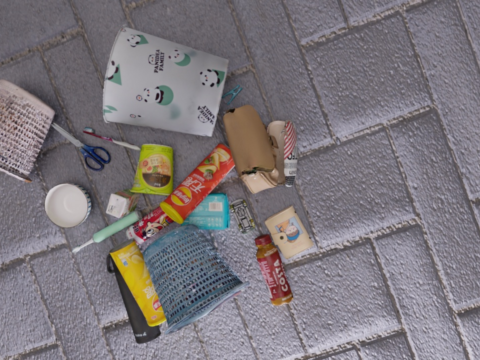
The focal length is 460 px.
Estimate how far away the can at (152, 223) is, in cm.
118.0
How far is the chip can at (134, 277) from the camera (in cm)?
113.5
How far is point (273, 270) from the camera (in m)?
1.125
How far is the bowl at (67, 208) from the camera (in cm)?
119.3
